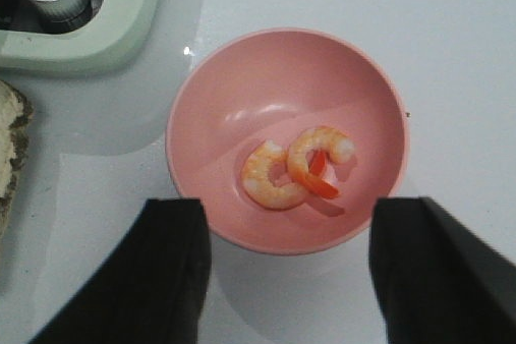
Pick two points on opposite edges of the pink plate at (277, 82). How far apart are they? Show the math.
Actual size ≈ 13.4 cm
Opposite edges: (211, 54), (365, 227)
Size in the image = √((365 - 211)² + (227 - 54)²) = 232 px
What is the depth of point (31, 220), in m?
0.323
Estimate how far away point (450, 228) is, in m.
0.096
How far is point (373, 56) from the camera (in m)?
0.367
